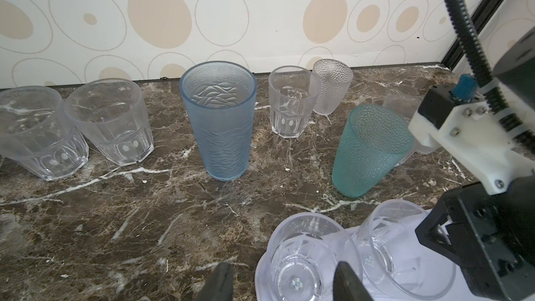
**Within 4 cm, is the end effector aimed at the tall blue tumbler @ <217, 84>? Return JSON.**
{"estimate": false}

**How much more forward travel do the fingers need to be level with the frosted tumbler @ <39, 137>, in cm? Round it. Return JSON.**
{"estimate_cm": 18}

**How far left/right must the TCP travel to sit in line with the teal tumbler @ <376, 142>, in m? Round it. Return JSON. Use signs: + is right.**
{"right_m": 0.11}

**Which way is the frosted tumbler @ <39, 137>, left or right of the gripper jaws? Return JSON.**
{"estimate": "left"}

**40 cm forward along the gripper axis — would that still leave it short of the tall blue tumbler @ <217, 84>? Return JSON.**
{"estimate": false}

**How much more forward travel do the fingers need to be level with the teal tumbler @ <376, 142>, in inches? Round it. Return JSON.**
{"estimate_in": 7}

